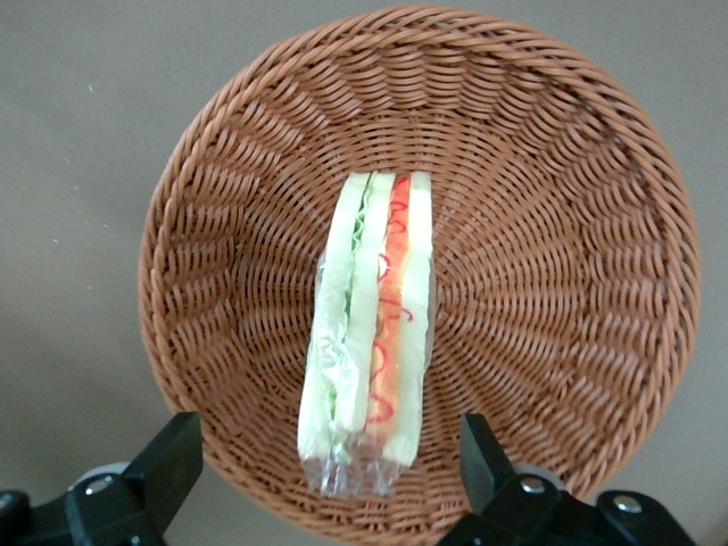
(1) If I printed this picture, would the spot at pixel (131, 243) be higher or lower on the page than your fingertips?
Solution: higher
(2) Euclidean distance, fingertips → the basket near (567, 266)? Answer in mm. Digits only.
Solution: 178
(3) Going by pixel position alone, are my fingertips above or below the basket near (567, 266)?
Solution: below
